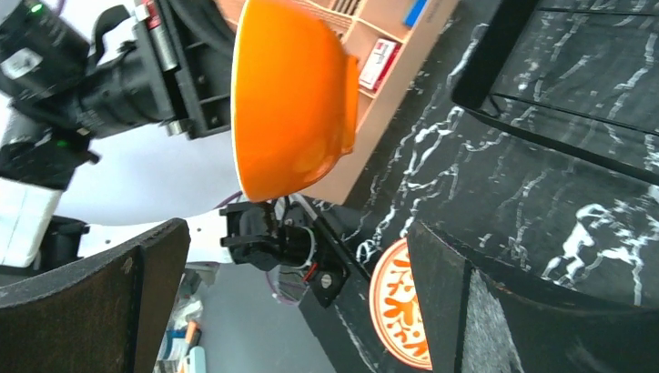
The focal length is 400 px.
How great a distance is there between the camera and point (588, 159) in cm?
31.7

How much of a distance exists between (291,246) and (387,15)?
0.349m

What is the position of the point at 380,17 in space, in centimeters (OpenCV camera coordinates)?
(7.0, -23.2, 54.0)

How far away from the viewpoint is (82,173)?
713 mm

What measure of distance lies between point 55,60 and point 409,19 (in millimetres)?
433

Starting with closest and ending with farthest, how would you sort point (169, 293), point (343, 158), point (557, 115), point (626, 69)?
point (169, 293) < point (626, 69) < point (557, 115) < point (343, 158)

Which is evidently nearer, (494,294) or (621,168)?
(494,294)

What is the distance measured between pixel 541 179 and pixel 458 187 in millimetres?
89

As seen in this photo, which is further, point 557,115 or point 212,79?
point 557,115

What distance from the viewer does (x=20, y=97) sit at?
0.929ft

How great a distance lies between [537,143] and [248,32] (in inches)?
11.16

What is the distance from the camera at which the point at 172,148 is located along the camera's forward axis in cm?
76.7

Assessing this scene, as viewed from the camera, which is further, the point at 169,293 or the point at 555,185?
the point at 555,185

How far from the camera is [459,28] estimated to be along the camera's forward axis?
0.499 m

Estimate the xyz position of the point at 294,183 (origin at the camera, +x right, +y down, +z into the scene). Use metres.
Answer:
(-0.019, -0.002, 0.206)

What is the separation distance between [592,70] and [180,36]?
354mm

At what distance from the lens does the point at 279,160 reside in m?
0.189

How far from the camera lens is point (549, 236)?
35.6cm

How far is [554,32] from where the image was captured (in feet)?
1.308

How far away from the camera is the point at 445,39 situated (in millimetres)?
513

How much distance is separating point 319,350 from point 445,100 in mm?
376

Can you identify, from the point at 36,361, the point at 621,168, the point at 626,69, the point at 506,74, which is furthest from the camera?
the point at 506,74

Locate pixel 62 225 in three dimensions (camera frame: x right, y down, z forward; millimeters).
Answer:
(-339, 49, 486)
